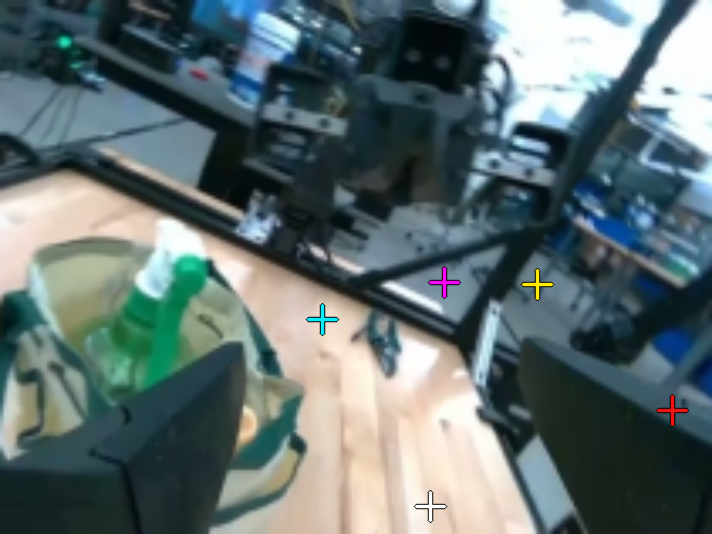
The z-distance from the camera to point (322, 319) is 70.3 cm.
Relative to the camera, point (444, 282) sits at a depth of 394.1 cm.
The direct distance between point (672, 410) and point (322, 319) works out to 64.2 cm.
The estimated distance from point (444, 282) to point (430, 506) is 353.8 cm.
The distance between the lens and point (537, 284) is 529.7 cm.
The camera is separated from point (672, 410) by 7.0 cm.
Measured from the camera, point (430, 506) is 46.2 cm away.
